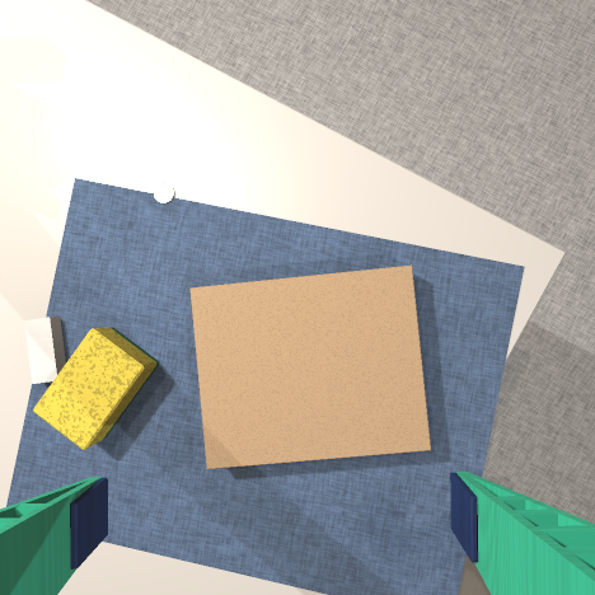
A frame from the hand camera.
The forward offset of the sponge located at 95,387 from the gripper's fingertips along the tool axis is 31 cm.
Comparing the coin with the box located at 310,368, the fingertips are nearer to the box.
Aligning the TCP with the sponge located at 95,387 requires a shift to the left.
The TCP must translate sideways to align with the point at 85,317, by 24 cm to the left.
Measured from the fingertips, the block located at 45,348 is 44 cm away.
